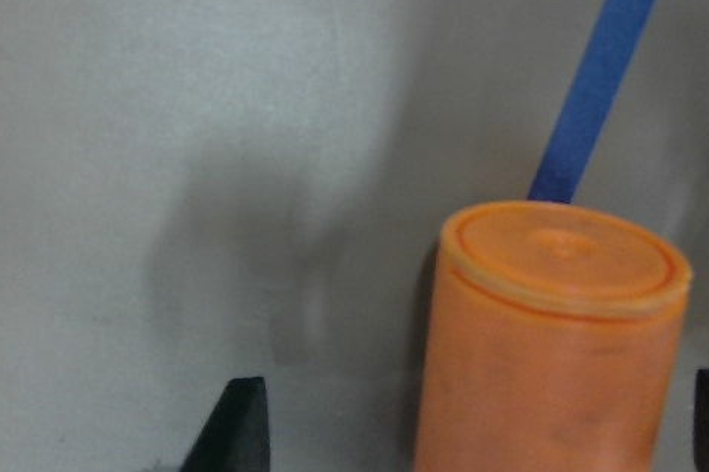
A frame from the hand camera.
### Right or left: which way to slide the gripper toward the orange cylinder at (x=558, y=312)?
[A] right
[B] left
A

